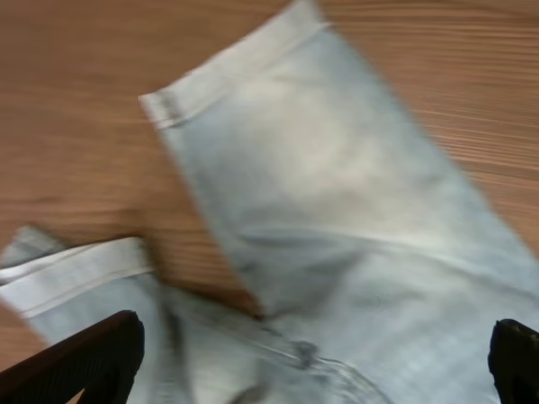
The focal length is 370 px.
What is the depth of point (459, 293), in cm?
37.1
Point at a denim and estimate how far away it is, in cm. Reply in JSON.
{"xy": [383, 267], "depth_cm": 36.4}
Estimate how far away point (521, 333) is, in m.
0.082
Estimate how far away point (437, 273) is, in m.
0.369
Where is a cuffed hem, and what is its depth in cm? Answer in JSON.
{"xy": [174, 104], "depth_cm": 35.0}
